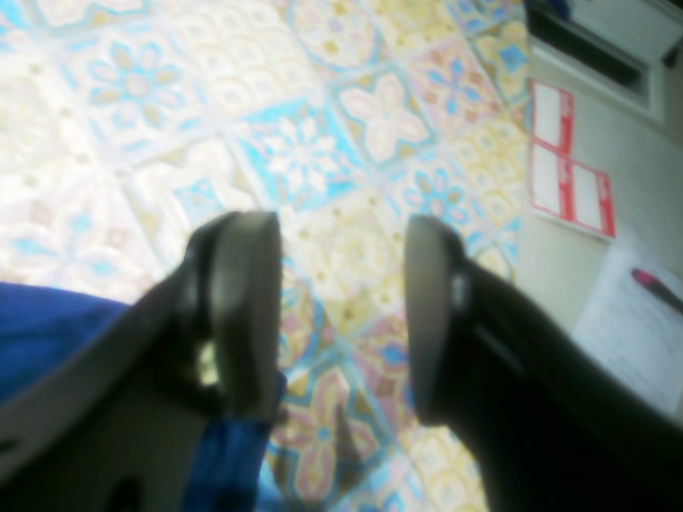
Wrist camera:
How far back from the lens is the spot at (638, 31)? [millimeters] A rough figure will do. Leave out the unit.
572

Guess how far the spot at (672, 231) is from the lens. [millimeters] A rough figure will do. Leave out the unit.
538

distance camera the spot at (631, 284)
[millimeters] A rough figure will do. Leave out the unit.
483

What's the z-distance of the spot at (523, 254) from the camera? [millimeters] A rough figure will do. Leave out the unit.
437

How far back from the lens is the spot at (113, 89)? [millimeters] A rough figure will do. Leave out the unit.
330

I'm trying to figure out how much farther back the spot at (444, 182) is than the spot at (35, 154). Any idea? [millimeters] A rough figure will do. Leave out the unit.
127

